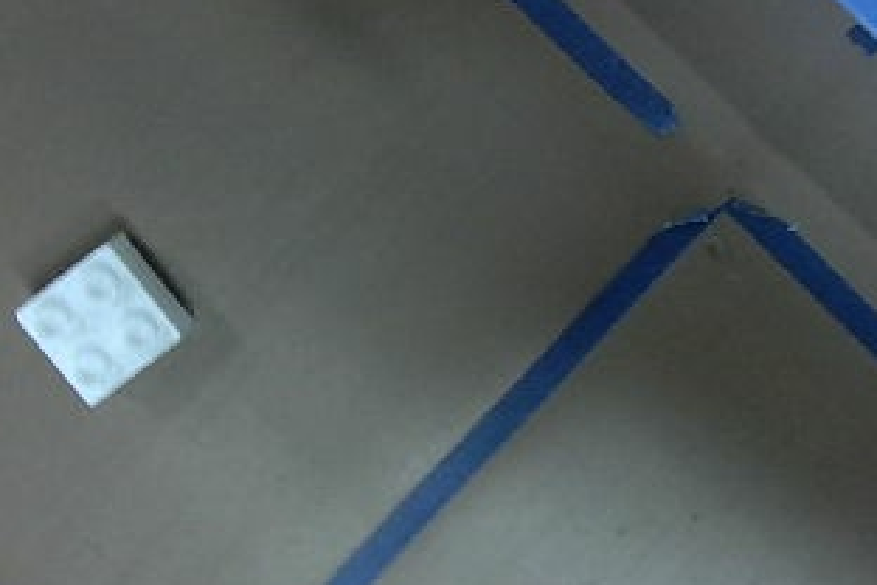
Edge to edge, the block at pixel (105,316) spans 3.7 cm.
